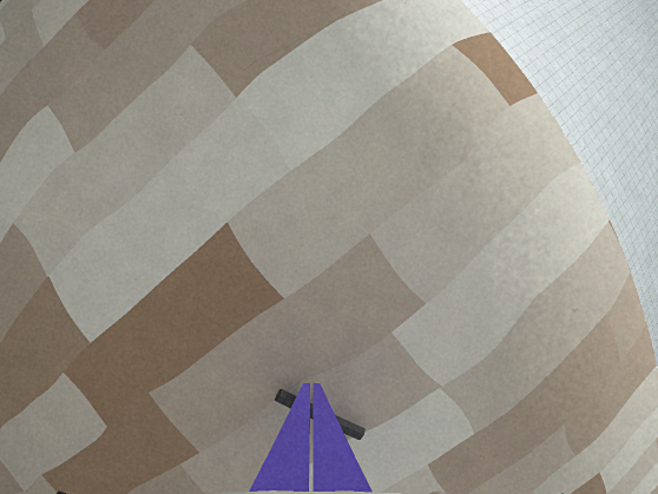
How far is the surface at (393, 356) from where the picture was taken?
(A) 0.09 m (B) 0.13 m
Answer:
(B) 0.13 m
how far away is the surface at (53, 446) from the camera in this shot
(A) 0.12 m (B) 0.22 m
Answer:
(A) 0.12 m
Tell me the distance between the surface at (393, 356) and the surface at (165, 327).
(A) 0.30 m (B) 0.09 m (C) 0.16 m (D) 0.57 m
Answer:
(B) 0.09 m
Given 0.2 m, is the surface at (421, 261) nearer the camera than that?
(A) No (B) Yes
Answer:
(B) Yes
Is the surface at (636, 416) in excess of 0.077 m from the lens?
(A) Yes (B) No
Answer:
(A) Yes
